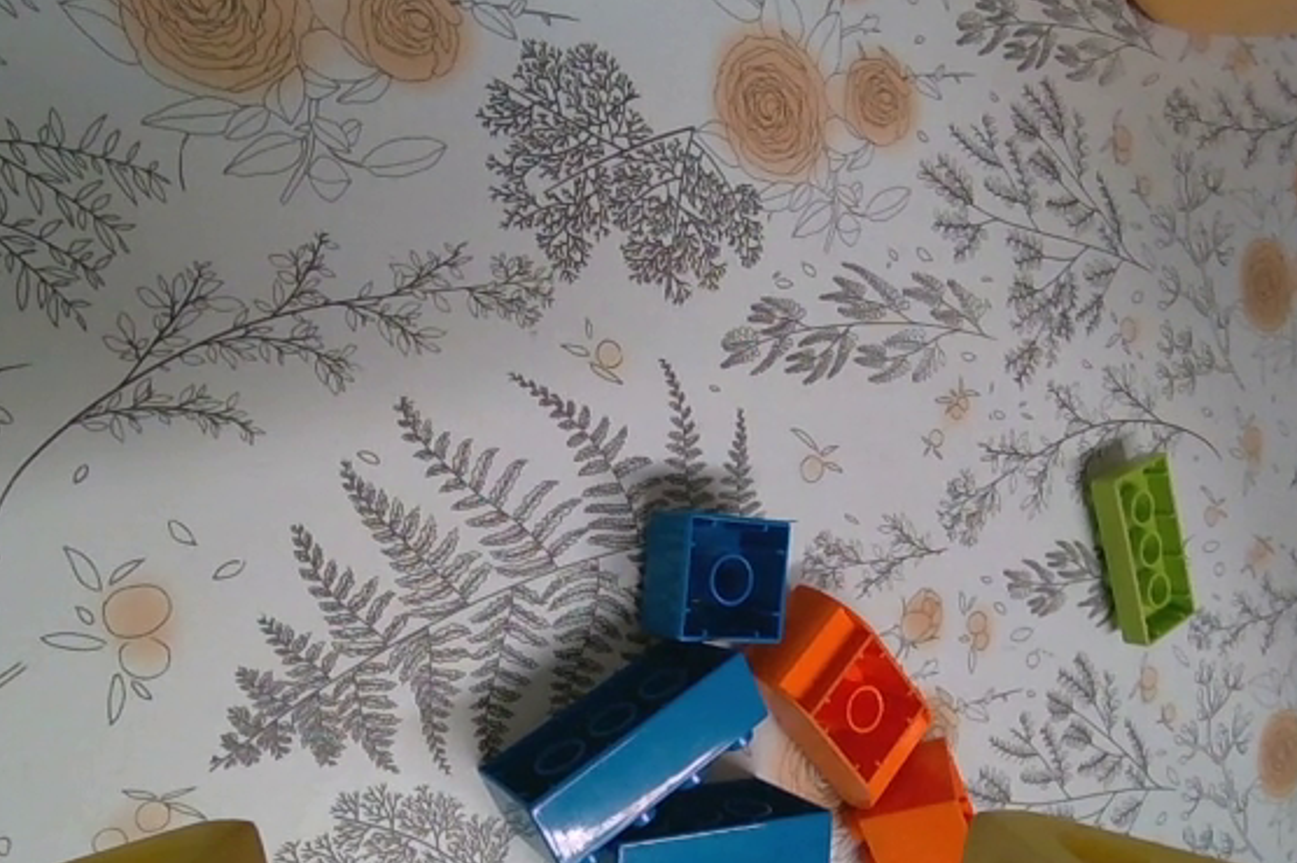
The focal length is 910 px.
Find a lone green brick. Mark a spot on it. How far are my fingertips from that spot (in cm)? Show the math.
Where the fingertips would meet: at (615, 856), depth ≈ 9.4 cm
Lone green brick: at (1141, 549), depth ≈ 32.2 cm
Ahead = object depth - fingertip depth = 32.2 - 9.4 = 22.8 cm
Right of the fingertips ≈ 19.3 cm
Down from the fingertips ≈ -2.5 cm
Total distance = sqrt(ahead^2 + right^2 + down^2) = sqrt(22.8^2 + 19.3^2 + (-2.5)^2) = 30.0 cm
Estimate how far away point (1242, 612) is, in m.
0.376
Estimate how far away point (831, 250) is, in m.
0.269
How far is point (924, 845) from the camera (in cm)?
26.2
